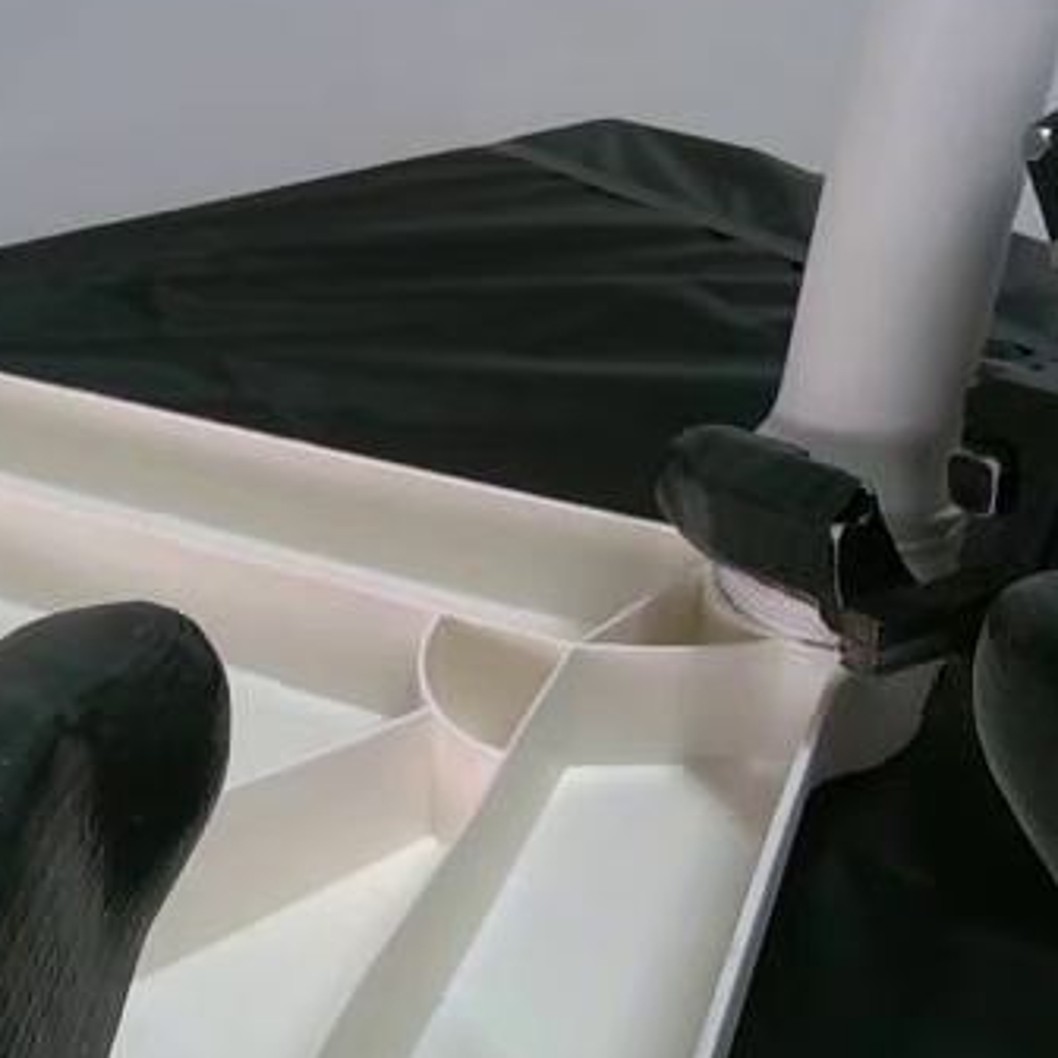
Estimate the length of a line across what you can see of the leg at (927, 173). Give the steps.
Actual size: about 3.5 cm
Endpoints: (833, 153), (1017, 193)
Apparent size = sqrt((1017 - 833)^2 + (193 - 153)^2) = 188 px
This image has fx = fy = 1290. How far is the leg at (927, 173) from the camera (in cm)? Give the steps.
Depth = focal length * actual size / apparent size = 1290 * 3.5 / 188 = 24.0 cm
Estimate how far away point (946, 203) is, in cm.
24.1
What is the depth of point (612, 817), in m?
0.257
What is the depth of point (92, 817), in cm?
7.6
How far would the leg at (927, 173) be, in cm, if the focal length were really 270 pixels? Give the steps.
Depth = focal length * actual size / apparent size = 270 * 3.5 / 188 = 5.0 cm
